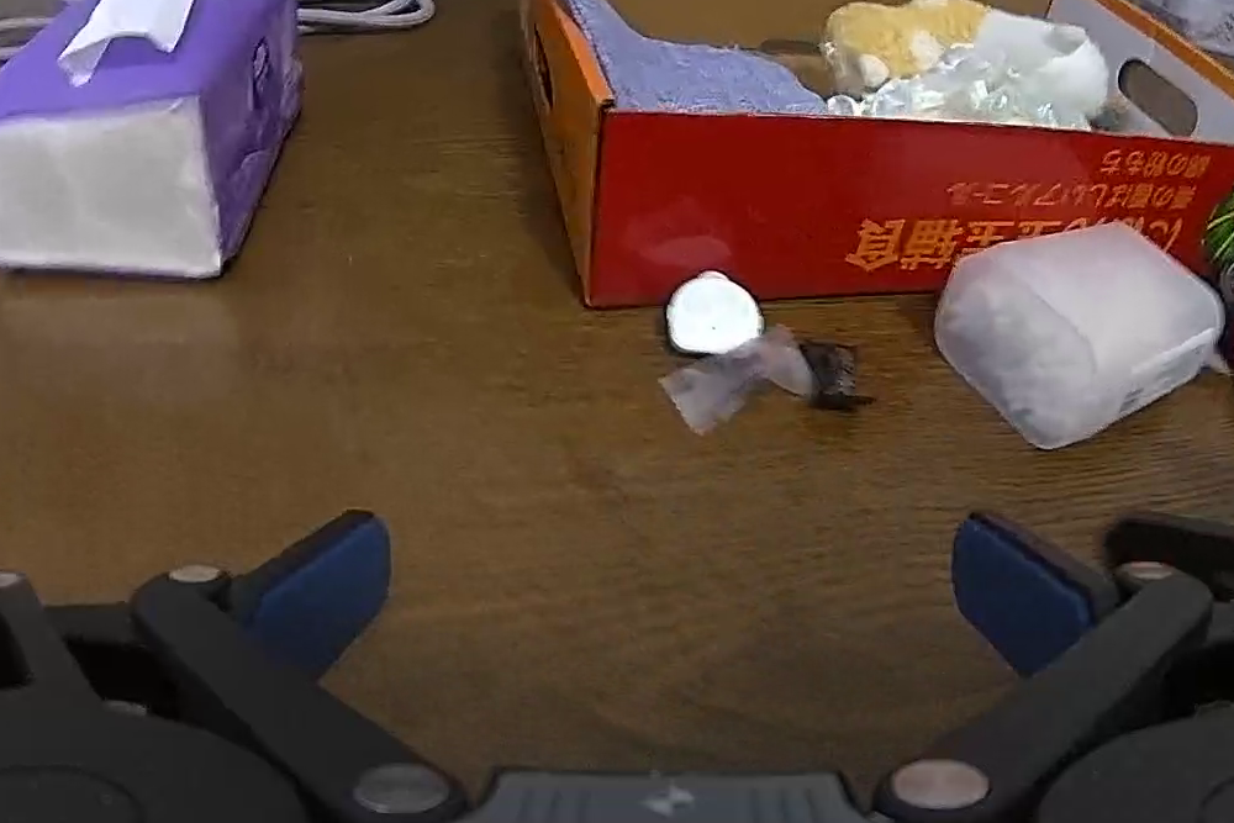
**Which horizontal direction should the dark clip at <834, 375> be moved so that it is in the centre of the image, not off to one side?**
left

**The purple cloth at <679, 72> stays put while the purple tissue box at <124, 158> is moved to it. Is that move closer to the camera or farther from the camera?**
farther

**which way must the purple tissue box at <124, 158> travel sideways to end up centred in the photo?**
right

